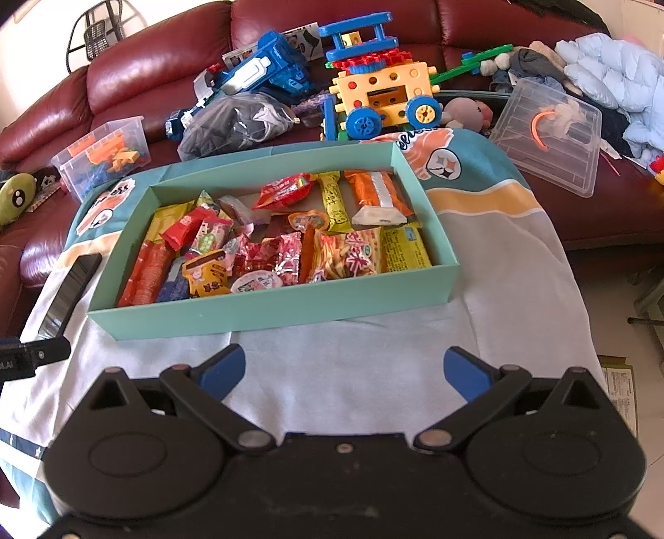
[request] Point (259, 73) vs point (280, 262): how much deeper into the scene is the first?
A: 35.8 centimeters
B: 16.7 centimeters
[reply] A
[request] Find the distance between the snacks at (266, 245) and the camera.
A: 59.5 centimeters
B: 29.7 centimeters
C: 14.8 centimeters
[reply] B
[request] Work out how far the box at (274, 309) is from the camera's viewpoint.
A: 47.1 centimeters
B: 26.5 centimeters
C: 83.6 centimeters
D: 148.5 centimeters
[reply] B
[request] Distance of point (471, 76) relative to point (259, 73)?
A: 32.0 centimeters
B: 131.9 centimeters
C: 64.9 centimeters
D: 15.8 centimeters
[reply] C
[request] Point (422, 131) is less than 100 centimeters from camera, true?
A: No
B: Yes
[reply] B
